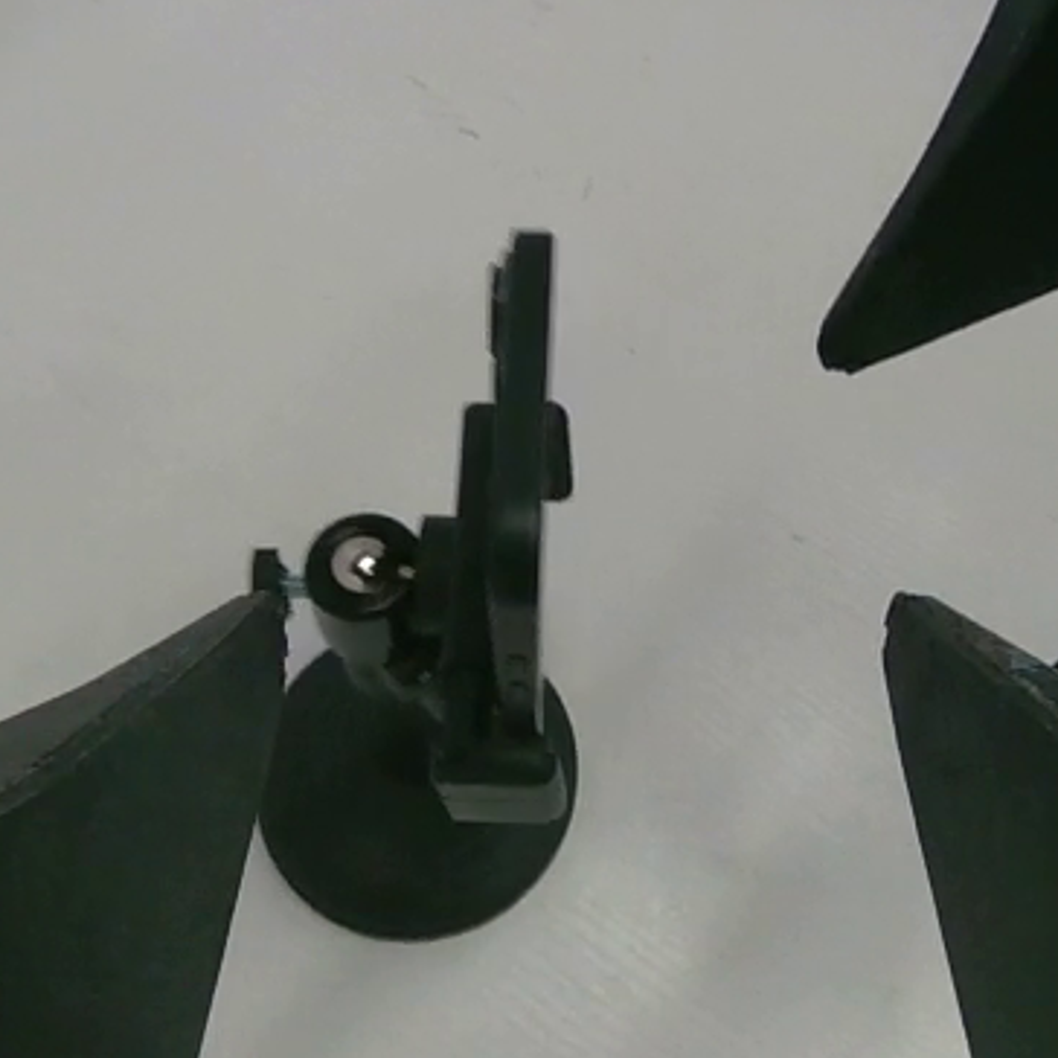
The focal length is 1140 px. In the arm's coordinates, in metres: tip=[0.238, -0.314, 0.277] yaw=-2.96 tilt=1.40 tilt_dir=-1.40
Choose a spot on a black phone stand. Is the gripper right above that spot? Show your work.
Black phone stand: at (469, 762)
Spot straight below the gripper: (549, 931)
Gap right in the image: about -0.019 m
Gap up in the image: about 0.005 m
Image right, in the arm's axes = (cos(yaw), sin(yaw)) = (cos(-2.96), sin(-2.96)) = (-0.984, -0.181)
Image up, in the arm's axes = (-sin(yaw), cos(yaw)) = (0.181, -0.984)
Move = gap right * image right + gap up * image up = -0.019 * (-0.984, -0.181) + 0.005 * (0.181, -0.984) = (0.020, -0.001) m
New position = tip + move = (0.238, -0.314) + (0.020, -0.001) = (0.258, -0.315) m
Distance to move = sqrt(0.020^2 + (-0.001)^2) = 0.02002 m
Lined up (within 0.02 m)? 0.02002 >= 0.02, so no
